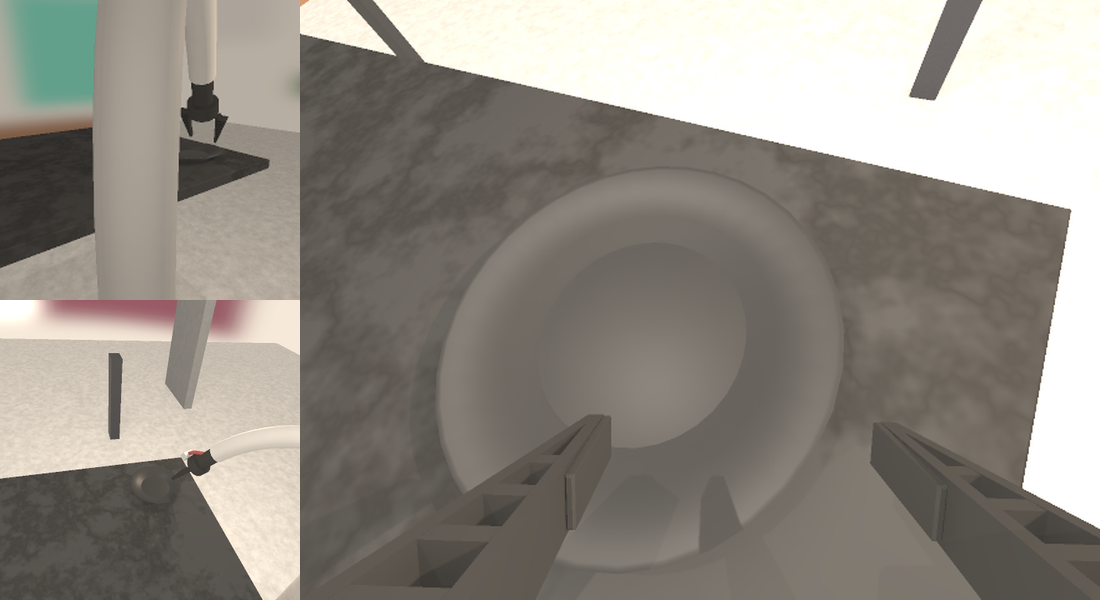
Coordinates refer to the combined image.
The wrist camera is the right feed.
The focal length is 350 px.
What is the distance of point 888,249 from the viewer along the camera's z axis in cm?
19.5

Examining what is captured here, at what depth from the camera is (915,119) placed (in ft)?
4.175

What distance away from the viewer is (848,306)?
0.605 ft

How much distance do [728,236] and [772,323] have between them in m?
0.060

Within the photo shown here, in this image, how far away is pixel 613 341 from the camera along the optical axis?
0.635ft

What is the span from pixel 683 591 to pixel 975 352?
16.9 cm

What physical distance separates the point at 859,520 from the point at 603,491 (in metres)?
0.110

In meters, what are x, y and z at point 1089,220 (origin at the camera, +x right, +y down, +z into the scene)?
(1.129, -0.230, 1.007)

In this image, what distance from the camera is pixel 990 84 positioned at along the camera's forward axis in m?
1.286

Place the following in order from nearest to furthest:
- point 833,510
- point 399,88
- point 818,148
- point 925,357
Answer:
1. point 833,510
2. point 925,357
3. point 399,88
4. point 818,148

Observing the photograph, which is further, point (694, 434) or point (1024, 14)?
point (1024, 14)

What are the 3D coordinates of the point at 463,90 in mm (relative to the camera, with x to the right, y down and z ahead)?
(-231, -204, 338)

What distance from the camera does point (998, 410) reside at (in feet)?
0.504

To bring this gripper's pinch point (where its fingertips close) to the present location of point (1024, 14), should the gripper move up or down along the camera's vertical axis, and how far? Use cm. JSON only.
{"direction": "up", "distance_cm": 120.1}

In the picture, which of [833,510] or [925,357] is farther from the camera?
[925,357]

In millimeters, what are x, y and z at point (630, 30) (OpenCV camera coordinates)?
(-369, -1431, 1845)

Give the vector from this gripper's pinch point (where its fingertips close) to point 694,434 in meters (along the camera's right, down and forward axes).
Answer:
(-0.014, 0.026, 0.072)

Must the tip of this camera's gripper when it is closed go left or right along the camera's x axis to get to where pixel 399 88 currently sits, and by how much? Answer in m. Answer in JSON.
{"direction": "left", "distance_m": 0.323}

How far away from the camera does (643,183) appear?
22.0 cm

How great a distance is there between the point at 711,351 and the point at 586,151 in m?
0.193

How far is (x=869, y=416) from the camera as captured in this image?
16.1 centimetres

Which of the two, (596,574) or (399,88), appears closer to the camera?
(596,574)

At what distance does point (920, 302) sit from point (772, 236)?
83 millimetres

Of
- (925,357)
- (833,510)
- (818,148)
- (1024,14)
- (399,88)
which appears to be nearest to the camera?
(833,510)

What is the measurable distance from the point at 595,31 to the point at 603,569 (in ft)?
7.938

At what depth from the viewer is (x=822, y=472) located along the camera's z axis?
15.4 centimetres

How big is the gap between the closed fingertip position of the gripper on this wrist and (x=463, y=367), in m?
0.165
